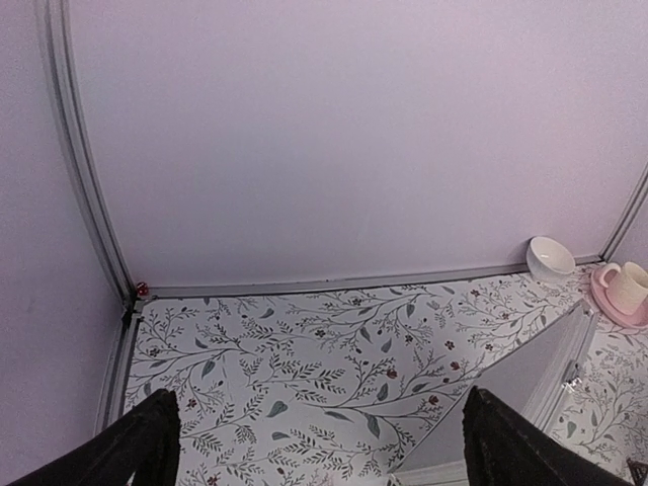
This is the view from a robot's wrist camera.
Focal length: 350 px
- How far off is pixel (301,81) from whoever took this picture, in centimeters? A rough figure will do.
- Roughly 40cm.
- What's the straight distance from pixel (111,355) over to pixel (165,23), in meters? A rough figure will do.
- Roughly 0.50m.
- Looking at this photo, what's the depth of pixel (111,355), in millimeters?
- Roughly 481mm.
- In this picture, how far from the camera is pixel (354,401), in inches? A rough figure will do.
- Roughly 17in.
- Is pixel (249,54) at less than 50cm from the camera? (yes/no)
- Yes.
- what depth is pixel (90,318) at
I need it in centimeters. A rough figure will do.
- Roughly 44cm.
